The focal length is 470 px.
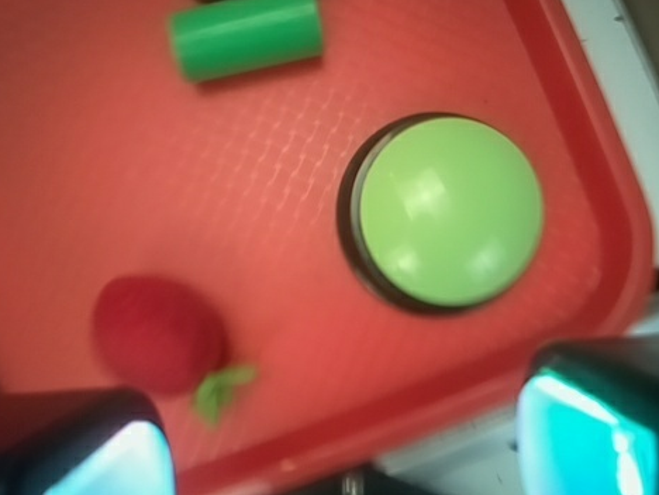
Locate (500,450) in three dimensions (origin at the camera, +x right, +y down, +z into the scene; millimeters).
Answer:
(79, 94, 209)

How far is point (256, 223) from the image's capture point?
8.28 inches

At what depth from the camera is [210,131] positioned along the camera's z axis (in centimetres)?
21.2

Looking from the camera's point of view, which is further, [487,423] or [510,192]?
[487,423]

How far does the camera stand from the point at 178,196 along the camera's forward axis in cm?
21.2

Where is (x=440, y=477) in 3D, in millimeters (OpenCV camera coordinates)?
(50, 105, 208)

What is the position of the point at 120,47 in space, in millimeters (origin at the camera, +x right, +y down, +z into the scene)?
(-98, -93, 214)

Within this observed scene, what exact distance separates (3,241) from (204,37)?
134mm

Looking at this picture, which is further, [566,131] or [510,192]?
[566,131]

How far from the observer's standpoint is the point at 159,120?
21.3cm

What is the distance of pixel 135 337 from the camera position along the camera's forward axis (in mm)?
169

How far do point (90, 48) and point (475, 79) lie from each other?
180 mm

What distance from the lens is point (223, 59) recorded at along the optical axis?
192 mm

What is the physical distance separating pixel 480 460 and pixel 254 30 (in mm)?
213

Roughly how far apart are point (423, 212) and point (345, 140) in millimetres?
57

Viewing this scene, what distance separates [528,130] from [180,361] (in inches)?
7.09

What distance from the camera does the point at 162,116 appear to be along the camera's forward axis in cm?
21.3

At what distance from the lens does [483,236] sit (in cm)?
17.4

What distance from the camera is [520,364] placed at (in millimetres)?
195

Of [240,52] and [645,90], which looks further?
[645,90]

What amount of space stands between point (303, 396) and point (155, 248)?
0.094m
